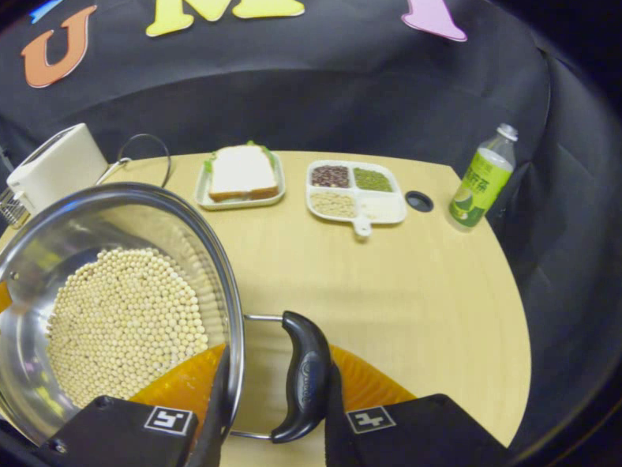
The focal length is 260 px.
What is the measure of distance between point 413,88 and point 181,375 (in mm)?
696

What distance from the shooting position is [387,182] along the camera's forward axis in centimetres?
44.4

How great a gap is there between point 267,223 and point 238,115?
1.176 ft

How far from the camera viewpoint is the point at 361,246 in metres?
0.355

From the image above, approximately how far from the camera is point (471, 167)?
0.323 meters

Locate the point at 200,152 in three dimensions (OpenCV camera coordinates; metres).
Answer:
(-0.281, -0.246, 0.590)

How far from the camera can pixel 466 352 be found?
24.7 cm

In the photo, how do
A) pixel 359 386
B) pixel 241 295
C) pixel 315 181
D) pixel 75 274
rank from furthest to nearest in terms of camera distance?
pixel 315 181
pixel 241 295
pixel 75 274
pixel 359 386

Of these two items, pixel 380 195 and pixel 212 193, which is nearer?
pixel 212 193

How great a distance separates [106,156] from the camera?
53.1cm

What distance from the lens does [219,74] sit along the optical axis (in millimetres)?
440

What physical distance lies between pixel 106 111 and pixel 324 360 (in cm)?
75.4

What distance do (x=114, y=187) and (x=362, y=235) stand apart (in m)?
0.318

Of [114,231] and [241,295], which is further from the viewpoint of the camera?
[241,295]

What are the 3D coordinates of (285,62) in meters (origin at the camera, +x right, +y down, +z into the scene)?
(-0.034, -0.427, 0.439)

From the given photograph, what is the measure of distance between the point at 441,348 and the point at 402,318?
71 millimetres

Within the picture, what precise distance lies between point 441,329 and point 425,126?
1.849ft

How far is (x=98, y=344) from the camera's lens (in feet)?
0.462

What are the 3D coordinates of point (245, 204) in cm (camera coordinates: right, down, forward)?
(-10.1, -5.3, 38.4)

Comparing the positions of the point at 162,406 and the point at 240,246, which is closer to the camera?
the point at 162,406

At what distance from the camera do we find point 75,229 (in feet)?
0.544

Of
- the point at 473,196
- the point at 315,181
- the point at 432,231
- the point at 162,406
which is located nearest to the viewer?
the point at 162,406

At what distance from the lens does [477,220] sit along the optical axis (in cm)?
36.0
